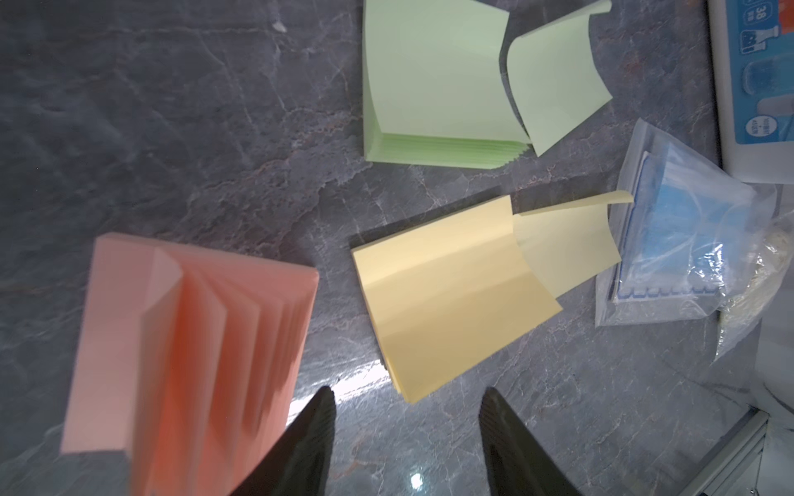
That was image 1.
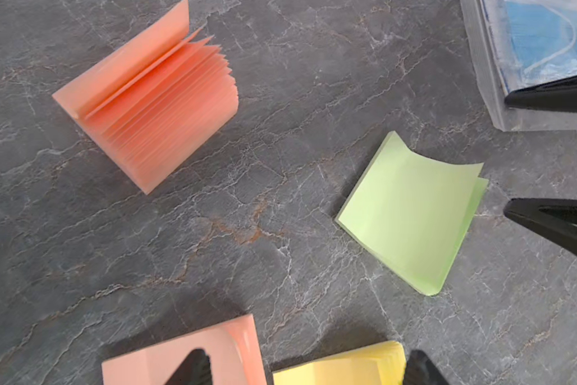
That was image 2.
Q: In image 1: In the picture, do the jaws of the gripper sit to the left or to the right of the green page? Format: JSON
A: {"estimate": "left"}
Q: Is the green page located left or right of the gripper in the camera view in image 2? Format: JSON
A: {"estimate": "right"}
